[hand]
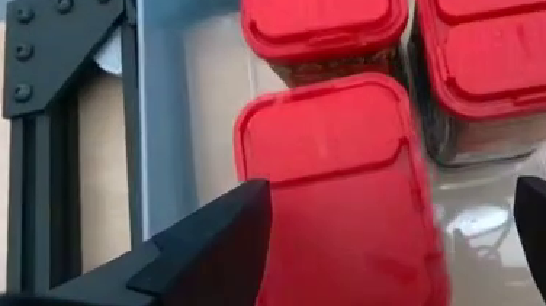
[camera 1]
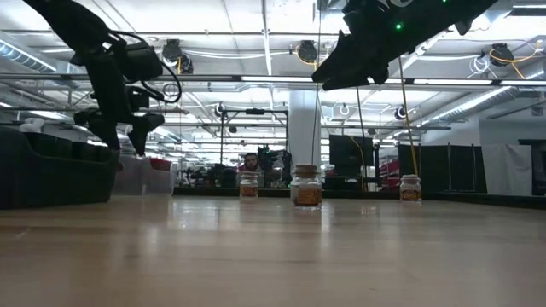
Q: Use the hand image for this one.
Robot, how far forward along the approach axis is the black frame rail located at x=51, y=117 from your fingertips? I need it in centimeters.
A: 10.1
